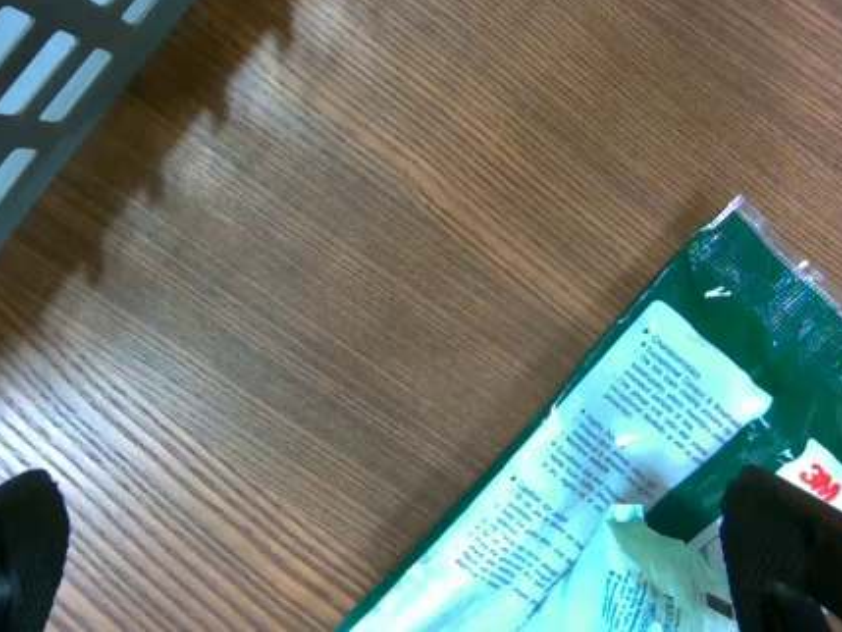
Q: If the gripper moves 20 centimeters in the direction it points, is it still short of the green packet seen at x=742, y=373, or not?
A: no
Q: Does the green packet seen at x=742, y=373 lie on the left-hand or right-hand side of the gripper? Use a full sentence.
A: In this image, the green packet seen at x=742, y=373 sits on the gripper's right.
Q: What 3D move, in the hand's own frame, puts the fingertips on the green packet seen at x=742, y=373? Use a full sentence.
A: In gripper coordinates, the offset from the fingertips to the green packet seen at x=742, y=373 is 12.0 centimeters to the right, 5.5 centimeters down and 11.4 centimeters forward.
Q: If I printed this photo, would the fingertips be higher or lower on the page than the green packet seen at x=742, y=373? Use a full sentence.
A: In the photo, the fingertips appear lower than the green packet seen at x=742, y=373.
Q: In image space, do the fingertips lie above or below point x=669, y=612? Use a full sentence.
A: The fingertips appear above point x=669, y=612 in the picture.
